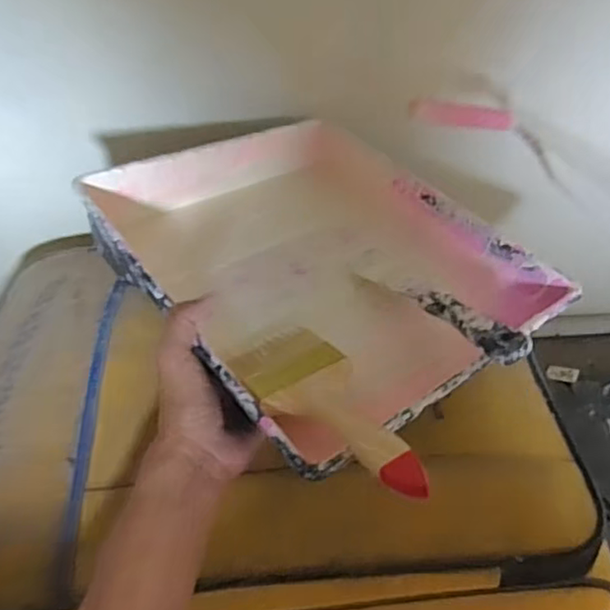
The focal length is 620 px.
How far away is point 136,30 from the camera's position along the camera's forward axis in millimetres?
714

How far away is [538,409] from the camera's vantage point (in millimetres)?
504

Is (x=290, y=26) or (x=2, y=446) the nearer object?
(x=2, y=446)

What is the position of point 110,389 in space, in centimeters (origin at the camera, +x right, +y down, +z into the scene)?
(-15.1, 6.5, 52.2)

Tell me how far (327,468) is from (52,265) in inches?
18.11

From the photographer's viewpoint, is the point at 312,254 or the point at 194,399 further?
the point at 312,254

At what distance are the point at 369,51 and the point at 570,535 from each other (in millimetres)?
569

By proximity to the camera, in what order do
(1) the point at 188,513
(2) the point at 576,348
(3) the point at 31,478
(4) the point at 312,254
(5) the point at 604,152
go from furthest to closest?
1. (2) the point at 576,348
2. (5) the point at 604,152
3. (4) the point at 312,254
4. (3) the point at 31,478
5. (1) the point at 188,513

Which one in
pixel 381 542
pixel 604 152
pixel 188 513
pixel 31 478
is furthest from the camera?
pixel 604 152

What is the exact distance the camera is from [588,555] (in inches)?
17.31

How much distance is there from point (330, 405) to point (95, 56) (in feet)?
1.773

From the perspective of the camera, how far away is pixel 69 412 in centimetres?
52.0

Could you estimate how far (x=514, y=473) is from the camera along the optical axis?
0.454m

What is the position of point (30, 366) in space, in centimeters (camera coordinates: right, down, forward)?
(-23.1, 5.0, 57.0)

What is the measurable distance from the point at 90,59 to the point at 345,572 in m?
0.607

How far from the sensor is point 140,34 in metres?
0.718

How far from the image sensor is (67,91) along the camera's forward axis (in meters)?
0.736

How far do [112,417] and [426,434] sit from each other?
9.61 inches

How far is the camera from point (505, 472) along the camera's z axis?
17.89 inches

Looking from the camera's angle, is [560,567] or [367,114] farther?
[367,114]

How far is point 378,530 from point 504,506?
0.092 metres

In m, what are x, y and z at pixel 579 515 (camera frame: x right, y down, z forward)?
(0.199, 0.151, 0.441)

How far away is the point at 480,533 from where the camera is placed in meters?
0.434
